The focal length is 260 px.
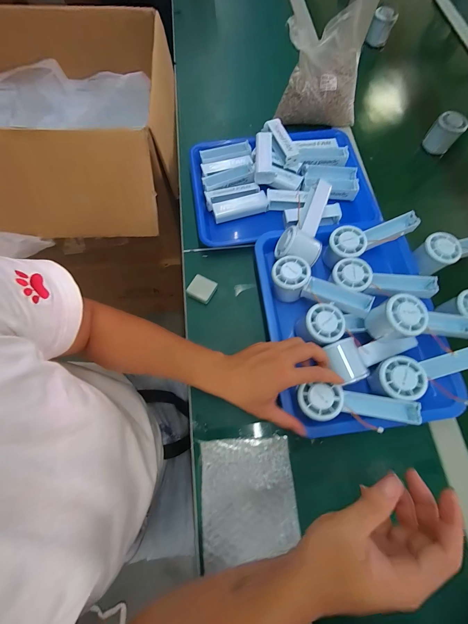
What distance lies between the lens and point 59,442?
22.7cm

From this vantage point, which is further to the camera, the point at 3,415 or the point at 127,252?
the point at 127,252

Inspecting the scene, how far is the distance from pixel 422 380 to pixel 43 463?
1.387 feet

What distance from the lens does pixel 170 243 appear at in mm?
766

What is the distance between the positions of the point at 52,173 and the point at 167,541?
72.3cm

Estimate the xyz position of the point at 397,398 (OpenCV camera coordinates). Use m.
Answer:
(0.212, 0.113, 0.341)

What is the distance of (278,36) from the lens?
869 mm

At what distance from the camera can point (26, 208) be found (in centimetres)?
56.8

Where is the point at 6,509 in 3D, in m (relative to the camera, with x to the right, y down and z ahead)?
(-0.154, 0.134, 0.178)

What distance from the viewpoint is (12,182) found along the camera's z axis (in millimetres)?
513

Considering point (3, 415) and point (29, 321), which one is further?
point (29, 321)

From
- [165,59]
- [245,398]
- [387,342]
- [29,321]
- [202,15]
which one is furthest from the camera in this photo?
[202,15]

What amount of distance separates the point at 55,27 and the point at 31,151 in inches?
13.08

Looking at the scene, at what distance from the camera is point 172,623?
25.6 centimetres

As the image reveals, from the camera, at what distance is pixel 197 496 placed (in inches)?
13.94

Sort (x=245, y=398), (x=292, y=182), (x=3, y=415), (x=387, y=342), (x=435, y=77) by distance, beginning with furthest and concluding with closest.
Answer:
1. (x=435, y=77)
2. (x=292, y=182)
3. (x=387, y=342)
4. (x=245, y=398)
5. (x=3, y=415)

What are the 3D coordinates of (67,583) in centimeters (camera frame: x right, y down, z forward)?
(-13.7, 22.3, 21.6)

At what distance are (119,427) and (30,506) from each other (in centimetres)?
14.3

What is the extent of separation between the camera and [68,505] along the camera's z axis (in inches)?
9.03

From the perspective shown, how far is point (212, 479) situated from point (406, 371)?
0.982ft

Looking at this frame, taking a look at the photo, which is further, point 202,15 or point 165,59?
point 202,15

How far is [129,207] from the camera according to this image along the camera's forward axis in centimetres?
63.3

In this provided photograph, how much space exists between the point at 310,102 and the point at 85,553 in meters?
0.773
